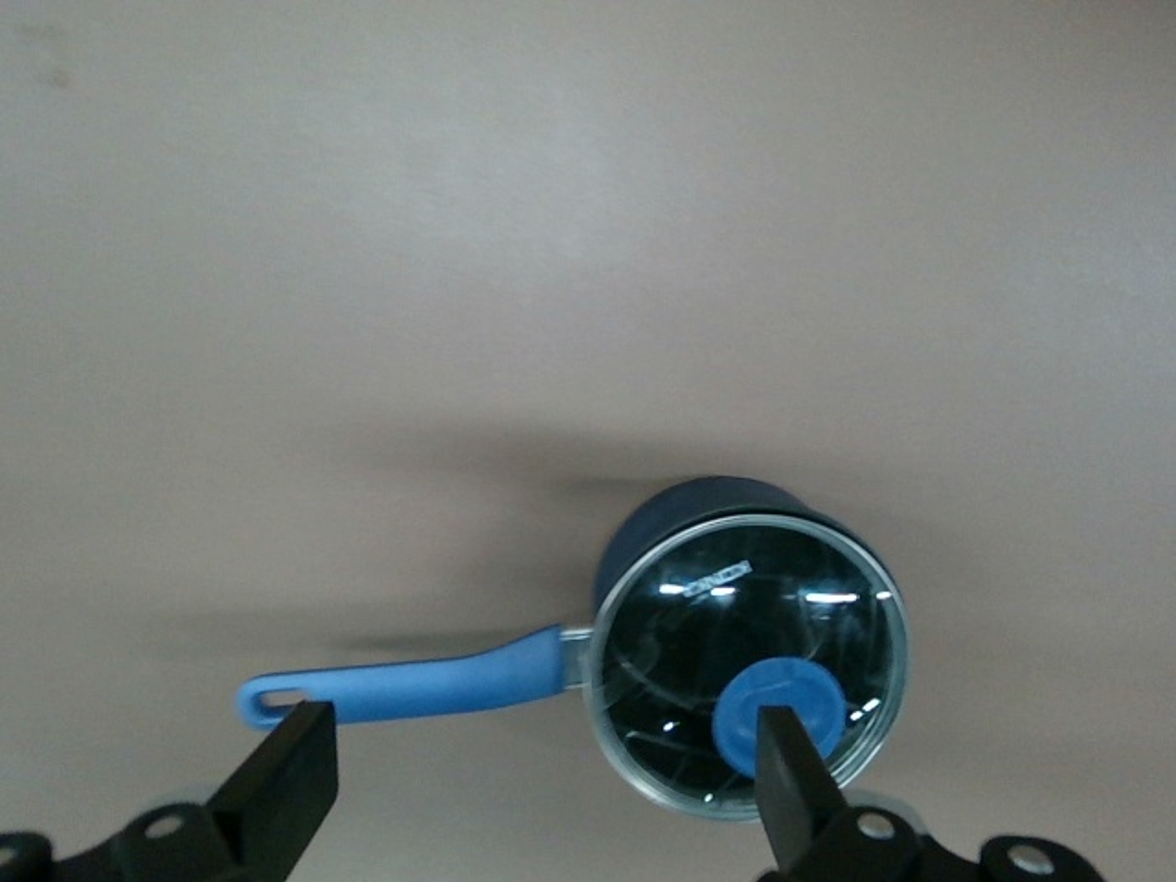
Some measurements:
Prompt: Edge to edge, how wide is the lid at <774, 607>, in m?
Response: 0.158 meters.

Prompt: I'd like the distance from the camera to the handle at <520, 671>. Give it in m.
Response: 0.368 meters.

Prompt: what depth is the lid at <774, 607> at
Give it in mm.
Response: 346 millimeters.

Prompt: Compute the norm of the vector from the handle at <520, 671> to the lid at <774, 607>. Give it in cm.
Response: 13.3 centimeters.

